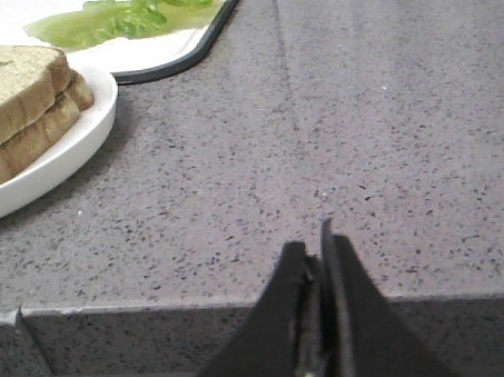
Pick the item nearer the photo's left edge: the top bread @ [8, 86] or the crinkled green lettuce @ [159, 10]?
The top bread.

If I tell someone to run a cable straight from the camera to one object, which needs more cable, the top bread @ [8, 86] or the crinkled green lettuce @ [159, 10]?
The crinkled green lettuce.

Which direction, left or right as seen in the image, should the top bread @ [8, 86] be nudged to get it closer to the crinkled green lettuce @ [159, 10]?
Right.

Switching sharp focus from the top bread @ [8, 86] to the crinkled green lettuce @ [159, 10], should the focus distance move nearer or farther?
Farther.

